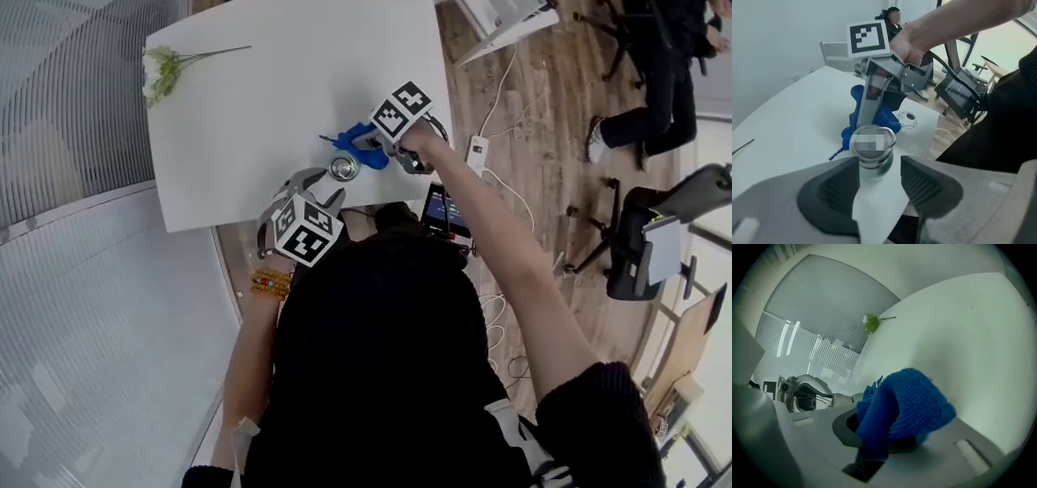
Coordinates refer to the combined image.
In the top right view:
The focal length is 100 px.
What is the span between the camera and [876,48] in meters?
0.127

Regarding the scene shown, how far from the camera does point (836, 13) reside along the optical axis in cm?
90.2

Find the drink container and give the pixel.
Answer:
(873,146)

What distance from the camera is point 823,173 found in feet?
0.236

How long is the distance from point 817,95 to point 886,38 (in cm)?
33.9

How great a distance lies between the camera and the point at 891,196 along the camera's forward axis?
0.660 ft

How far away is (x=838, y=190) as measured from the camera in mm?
83

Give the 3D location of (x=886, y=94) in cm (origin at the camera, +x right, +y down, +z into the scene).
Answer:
(0.4, -5.8, 21.7)

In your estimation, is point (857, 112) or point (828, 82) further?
point (828, 82)

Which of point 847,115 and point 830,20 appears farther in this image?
point 830,20

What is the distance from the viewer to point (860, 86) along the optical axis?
0.668ft

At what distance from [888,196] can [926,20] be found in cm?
33.2

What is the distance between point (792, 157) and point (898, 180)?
263 mm

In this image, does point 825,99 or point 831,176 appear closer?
point 831,176

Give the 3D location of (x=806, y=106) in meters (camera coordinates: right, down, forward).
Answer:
(-0.267, -0.044, 0.307)

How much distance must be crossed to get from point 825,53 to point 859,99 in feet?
2.240

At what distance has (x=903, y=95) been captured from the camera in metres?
0.223

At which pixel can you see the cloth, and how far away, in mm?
(887, 121), 191 mm

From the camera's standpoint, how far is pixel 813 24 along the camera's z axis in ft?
2.548
